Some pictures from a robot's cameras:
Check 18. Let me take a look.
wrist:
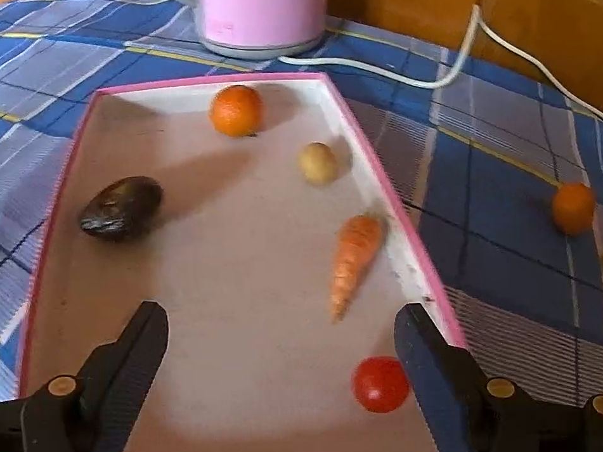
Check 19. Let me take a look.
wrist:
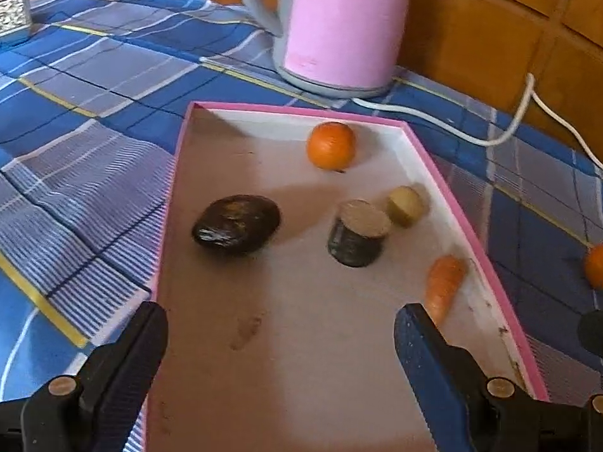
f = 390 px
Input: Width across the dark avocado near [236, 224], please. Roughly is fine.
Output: around 2 inches
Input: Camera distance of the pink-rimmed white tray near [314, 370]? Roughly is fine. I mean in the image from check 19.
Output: around 7 inches
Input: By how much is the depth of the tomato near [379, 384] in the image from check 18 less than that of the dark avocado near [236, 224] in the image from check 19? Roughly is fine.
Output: 3 inches
